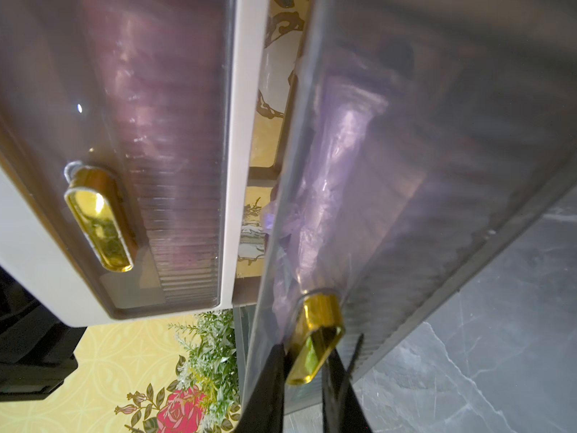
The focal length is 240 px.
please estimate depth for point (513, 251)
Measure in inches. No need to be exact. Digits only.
5
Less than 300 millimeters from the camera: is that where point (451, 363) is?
yes
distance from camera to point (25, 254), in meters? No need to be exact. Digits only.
0.10
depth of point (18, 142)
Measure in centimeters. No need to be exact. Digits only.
7
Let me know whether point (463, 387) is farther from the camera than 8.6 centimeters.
yes
